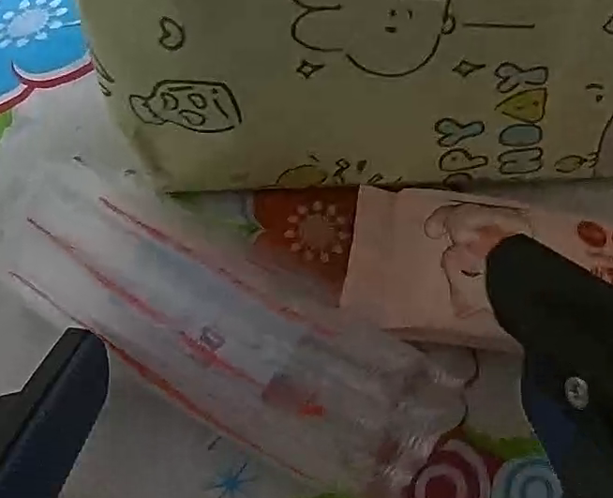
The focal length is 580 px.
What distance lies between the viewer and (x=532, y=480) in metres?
0.11

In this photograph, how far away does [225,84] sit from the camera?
0.10 m

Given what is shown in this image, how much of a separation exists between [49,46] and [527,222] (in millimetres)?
166

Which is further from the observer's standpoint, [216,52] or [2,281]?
[2,281]

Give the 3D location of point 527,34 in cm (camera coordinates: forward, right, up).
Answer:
(9.8, 4.2, 4.0)

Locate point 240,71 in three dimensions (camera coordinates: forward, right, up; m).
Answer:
(0.103, -0.012, 0.033)

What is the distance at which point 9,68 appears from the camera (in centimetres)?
17.6

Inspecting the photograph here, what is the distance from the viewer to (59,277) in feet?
0.45

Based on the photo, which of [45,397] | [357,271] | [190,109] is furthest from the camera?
[357,271]

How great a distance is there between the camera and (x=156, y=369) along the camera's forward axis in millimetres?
125

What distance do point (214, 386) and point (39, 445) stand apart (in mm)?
48

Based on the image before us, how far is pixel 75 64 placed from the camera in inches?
6.93

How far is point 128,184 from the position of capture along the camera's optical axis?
0.496ft

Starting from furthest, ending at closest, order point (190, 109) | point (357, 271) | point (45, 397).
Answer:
point (357, 271) > point (190, 109) > point (45, 397)

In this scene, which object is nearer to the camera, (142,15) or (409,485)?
(142,15)

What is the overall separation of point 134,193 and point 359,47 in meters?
0.08

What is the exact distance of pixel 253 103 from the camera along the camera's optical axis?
11.0cm

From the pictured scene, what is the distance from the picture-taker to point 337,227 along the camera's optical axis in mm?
145

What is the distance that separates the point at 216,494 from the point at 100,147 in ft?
0.33

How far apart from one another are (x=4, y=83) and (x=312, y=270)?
0.13m

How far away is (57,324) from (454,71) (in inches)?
4.19

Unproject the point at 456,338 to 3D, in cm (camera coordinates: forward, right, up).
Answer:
(12.4, 3.3, -2.0)

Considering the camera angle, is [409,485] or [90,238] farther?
[90,238]
